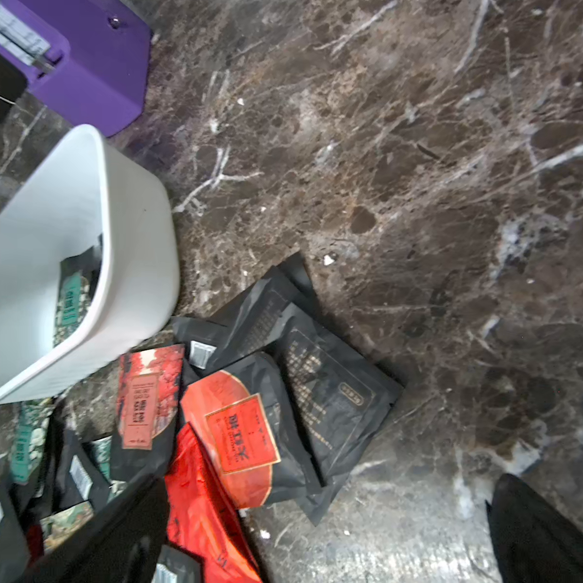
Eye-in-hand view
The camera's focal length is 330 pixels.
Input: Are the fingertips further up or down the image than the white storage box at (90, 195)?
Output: Down
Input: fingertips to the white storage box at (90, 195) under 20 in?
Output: Yes
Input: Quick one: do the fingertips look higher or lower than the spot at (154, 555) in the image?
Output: Higher
